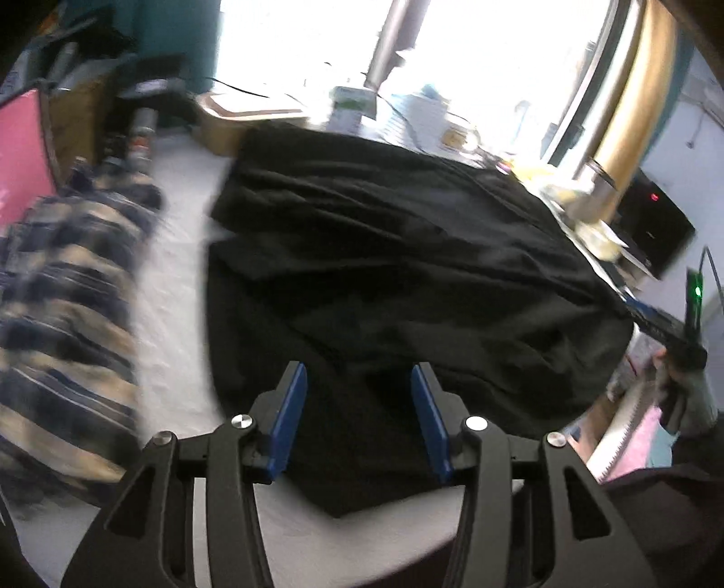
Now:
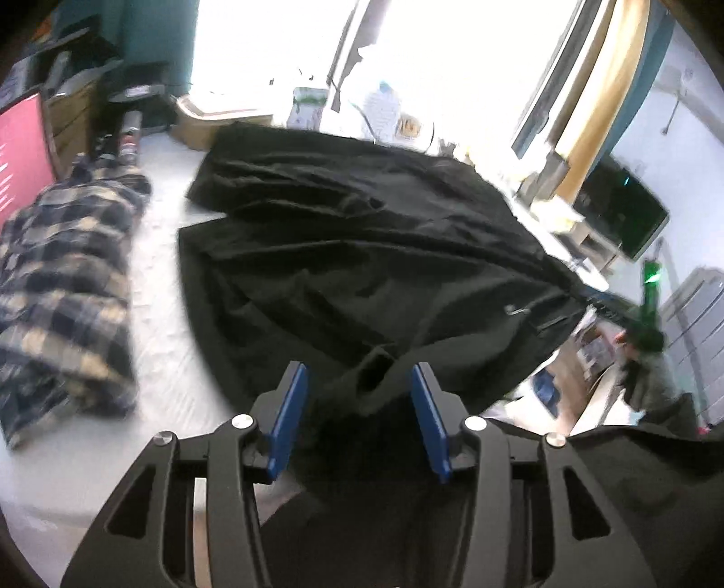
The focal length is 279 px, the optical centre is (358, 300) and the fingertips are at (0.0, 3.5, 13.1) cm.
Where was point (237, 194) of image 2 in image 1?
[270, 212]
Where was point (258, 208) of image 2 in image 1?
[295, 228]
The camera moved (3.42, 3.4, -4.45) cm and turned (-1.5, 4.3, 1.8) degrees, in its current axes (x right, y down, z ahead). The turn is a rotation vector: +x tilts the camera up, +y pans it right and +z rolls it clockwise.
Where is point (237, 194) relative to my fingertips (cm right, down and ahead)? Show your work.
In image 1: (270, 212)
Lens distortion: too large to triangulate
Depth ≈ 24.8 cm
Right of the camera ≈ -12.2 cm
Down from the camera ≈ -10.7 cm
From the fingertips = (right, down, depth) - fingertips = (-12.2, -10.7, 24.8) - (0.0, 3.5, 13.1) = (-12.2, -14.2, 11.7) cm
Would closing now pinch that exact spot? no
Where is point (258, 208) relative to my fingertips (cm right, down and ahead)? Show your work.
In image 1: (295, 228)
Lens distortion: too large to triangulate
Depth ≈ 24.0 cm
Right of the camera ≈ -9.5 cm
Down from the camera ≈ -8.6 cm
From the fingertips = (right, down, depth) - fingertips = (-9.5, -8.6, 24.0) - (0.0, 3.5, 13.1) = (-9.5, -12.1, 10.9) cm
Would closing now pinch that exact spot? no
